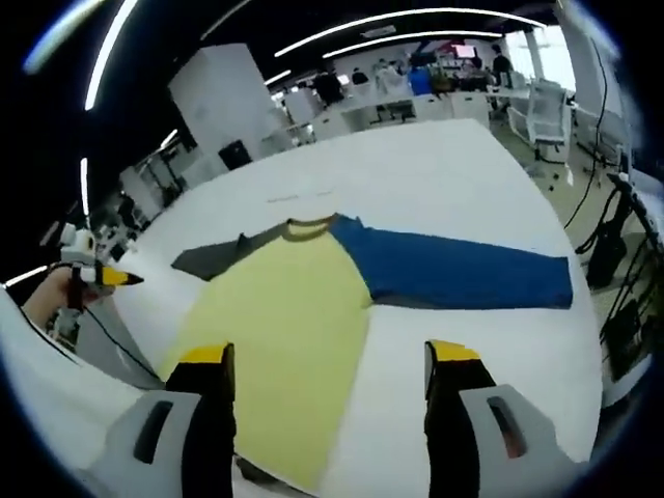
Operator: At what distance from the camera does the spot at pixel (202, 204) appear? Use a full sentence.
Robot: The spot at pixel (202, 204) appears at a camera distance of 40.8 in.
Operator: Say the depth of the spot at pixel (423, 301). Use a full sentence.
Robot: The depth of the spot at pixel (423, 301) is 9.9 in.
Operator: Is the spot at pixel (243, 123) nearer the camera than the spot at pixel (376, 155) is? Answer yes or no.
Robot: No.
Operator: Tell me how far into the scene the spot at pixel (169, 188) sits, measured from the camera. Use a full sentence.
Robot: In camera coordinates, the spot at pixel (169, 188) has a depth of 185.0 in.
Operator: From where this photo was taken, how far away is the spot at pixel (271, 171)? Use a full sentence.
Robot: The spot at pixel (271, 171) sits 37.2 in from the camera.
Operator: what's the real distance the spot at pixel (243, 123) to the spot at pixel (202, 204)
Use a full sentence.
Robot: The vector from the spot at pixel (243, 123) to the spot at pixel (202, 204) has a length of 93.0 in.
